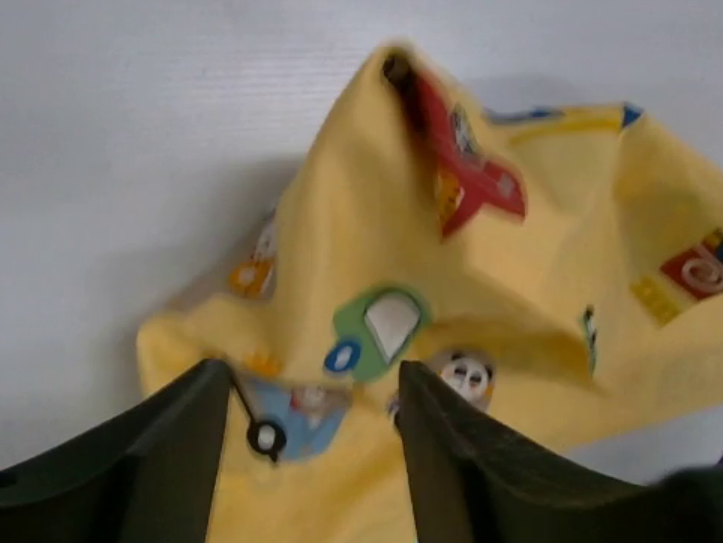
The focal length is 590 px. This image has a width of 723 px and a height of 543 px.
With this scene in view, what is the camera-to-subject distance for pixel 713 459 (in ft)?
1.400

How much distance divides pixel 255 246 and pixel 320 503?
14.2 cm

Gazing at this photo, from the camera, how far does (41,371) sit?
0.258 meters

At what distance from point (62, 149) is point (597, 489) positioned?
0.849ft

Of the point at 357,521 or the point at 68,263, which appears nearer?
the point at 68,263

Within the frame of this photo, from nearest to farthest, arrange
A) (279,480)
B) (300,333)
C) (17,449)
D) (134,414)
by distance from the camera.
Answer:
(134,414) → (300,333) → (17,449) → (279,480)

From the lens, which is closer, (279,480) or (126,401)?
(126,401)

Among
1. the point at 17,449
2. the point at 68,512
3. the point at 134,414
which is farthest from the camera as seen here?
the point at 17,449

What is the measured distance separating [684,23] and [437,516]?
0.396m

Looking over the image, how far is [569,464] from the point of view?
8.0 centimetres

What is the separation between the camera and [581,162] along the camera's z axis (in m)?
0.239

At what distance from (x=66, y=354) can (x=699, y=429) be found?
414 mm

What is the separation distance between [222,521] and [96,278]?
0.134m

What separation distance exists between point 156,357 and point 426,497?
0.170m

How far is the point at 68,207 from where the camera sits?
25.8cm

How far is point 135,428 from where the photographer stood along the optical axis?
9.4cm

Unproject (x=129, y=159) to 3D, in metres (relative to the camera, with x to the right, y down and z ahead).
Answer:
(-0.106, -0.051, 0.266)

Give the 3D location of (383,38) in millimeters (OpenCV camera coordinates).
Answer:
(11, -119, 309)

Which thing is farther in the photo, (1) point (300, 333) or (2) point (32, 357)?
(2) point (32, 357)

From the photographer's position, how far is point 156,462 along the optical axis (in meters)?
0.087

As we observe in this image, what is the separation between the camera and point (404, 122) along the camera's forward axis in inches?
7.98

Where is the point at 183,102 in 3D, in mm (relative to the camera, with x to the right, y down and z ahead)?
(-83, -78, 274)

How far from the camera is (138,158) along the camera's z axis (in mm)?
267
